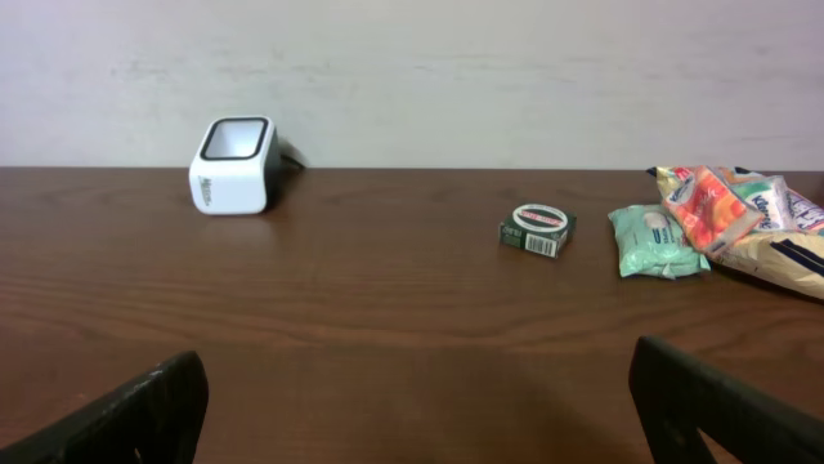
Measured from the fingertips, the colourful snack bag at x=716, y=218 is 14.8 in away.
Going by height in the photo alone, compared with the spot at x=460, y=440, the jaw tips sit higher.
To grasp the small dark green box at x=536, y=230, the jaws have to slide right.
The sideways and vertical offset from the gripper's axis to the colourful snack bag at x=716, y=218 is 10.4 in to the right and 2.7 in down.
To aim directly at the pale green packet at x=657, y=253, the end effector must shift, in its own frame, down.
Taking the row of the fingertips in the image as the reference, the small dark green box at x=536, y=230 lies above it.
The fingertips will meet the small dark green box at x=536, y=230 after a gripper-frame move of 5.0 in to the right, 4.1 in down and 12.5 in forward.
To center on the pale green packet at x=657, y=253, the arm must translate right.
